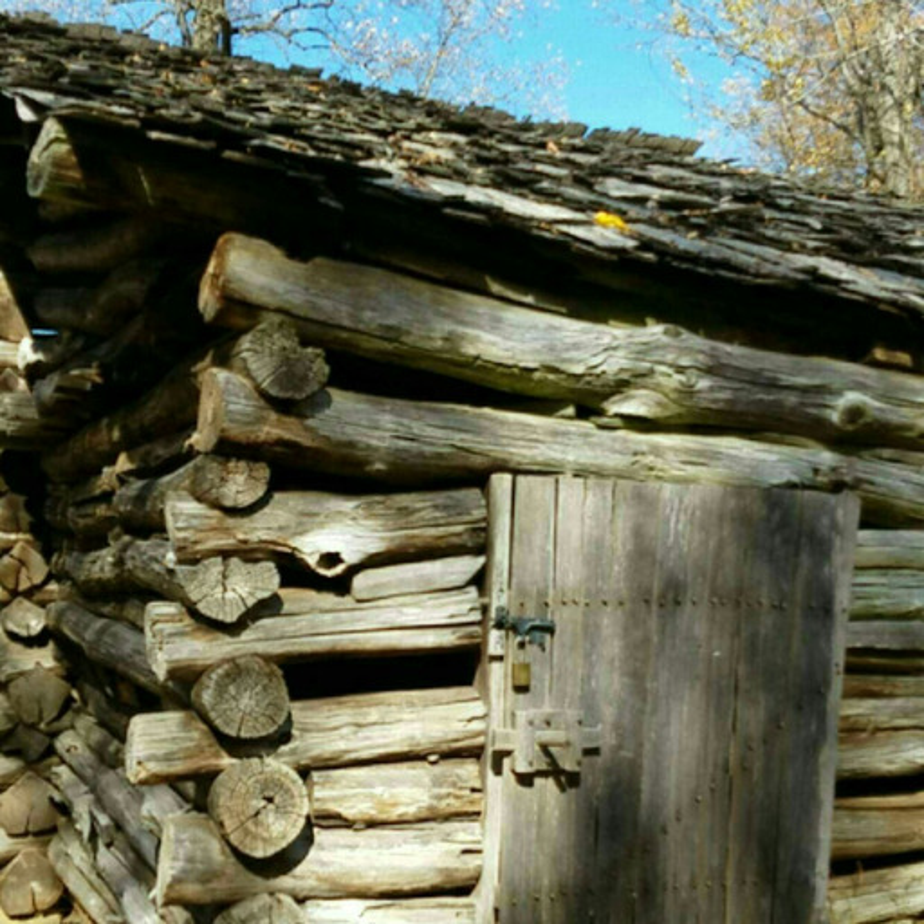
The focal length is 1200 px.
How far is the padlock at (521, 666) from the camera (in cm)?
426.6
